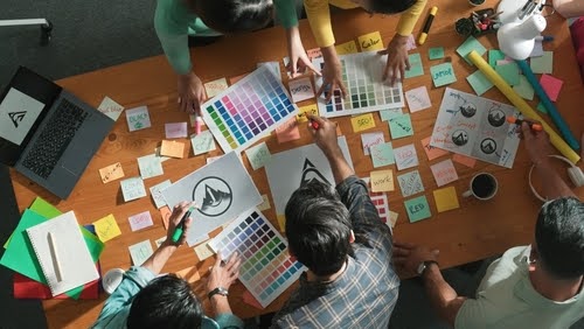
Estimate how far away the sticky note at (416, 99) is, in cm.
166.8
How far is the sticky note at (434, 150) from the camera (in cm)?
164.7
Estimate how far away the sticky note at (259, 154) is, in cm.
163.5
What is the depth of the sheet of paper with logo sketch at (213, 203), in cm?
161.6
